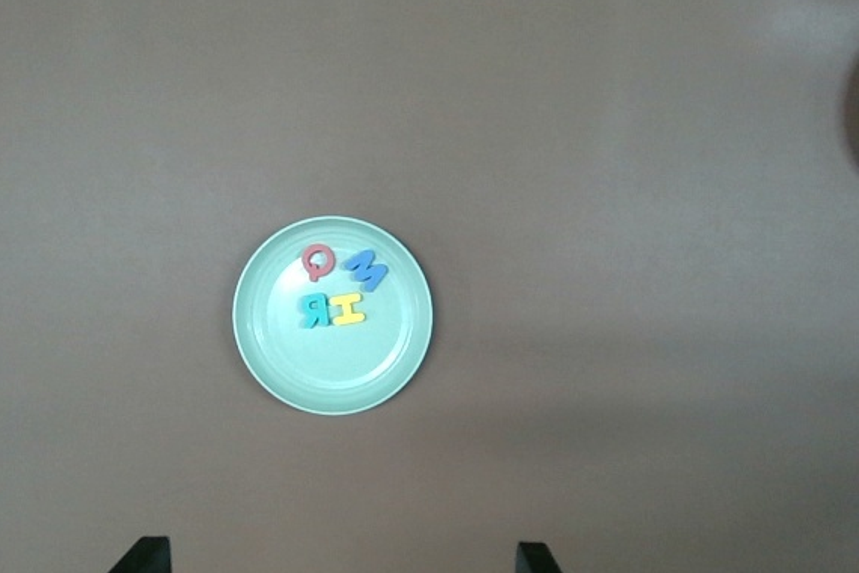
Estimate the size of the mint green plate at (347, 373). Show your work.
Real size ≈ 20.1 cm
Opposite edges: (232, 315), (433, 315)
Apparent size = 433 − 232 = 201 px
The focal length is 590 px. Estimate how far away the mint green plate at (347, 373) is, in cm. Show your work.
Distance from the camera = focal length × real size ÷ apparent size = 590 × 20.1 ÷ 201 = 59.0 cm
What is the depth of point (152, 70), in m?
0.575
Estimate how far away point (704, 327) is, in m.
0.626
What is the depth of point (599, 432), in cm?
63.6
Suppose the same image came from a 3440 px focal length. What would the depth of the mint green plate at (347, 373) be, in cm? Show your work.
Distance from the camera = focal length × real size ÷ apparent size = 3440 × 20.1 ÷ 201 = 344.0 cm
